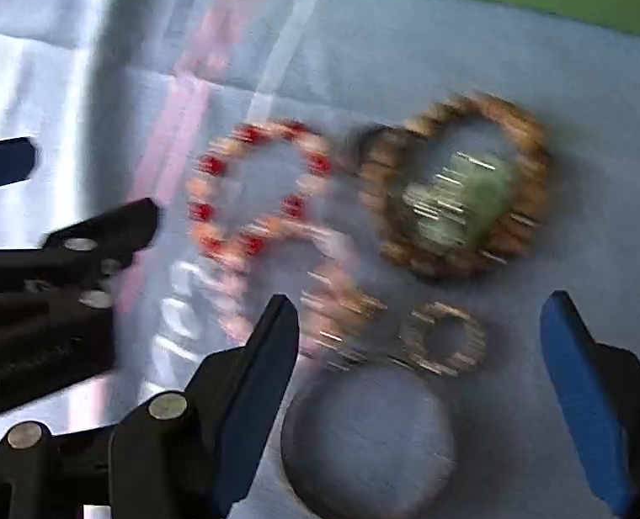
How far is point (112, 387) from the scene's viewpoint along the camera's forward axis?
0.199 metres

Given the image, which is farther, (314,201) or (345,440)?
(314,201)

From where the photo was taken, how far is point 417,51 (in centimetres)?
18.5

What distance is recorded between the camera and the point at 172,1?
239 mm

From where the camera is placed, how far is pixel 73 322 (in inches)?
3.91

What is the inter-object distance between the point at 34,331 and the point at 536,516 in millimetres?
145

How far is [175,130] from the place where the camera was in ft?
0.708

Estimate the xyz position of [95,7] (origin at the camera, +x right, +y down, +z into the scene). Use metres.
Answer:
(-0.137, -0.136, 0.256)

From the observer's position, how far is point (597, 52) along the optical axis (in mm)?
160

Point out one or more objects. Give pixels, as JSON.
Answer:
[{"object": "plain bangle", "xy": [368, 453]}, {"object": "red-and-pink bead bracelet", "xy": [258, 198]}, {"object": "small ring", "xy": [445, 341]}, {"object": "brown wooden bead bracelet", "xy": [461, 198]}]

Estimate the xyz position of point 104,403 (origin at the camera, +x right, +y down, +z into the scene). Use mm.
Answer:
(-91, 62, 199)

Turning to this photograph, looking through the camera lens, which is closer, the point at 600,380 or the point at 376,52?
the point at 600,380

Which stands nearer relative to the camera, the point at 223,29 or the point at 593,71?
the point at 593,71

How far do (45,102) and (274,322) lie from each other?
231 millimetres

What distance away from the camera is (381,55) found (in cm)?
19.0

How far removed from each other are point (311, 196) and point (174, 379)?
87mm

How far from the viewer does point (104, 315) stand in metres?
0.104

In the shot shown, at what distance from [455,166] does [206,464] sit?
5.18 inches
